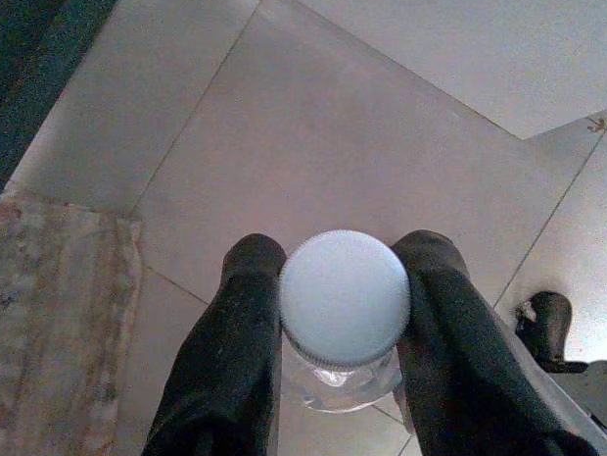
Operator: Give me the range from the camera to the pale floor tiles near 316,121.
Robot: The pale floor tiles near 316,121 appears at a camera distance of 66.0 centimetres.
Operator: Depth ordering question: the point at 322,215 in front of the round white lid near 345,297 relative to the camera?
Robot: no
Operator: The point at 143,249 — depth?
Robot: The camera is separated from the point at 143,249 by 67.9 centimetres.
